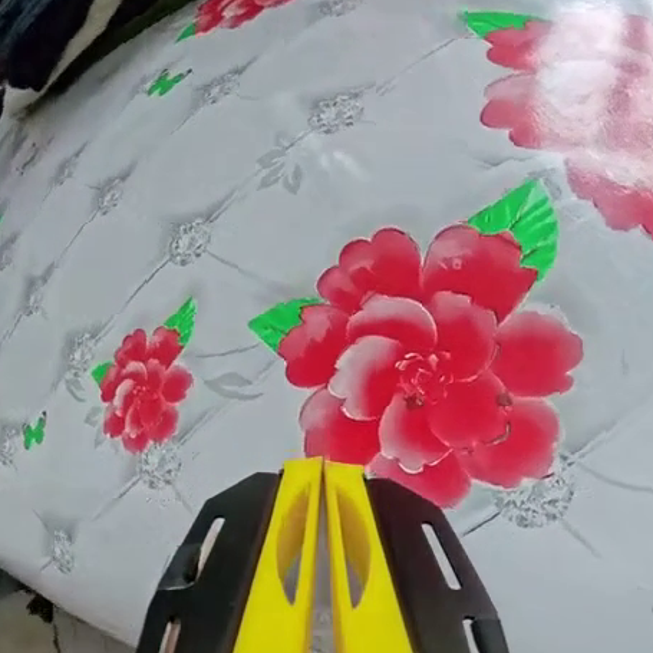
Query: distance from camera to the point at (x=329, y=210)? No need to be exact.
Result: Approx. 23cm.
Query: Distance from the point at (x=379, y=271) to the floral bed cover at (x=616, y=366)? No need to be exact.
Result: Approx. 12cm.
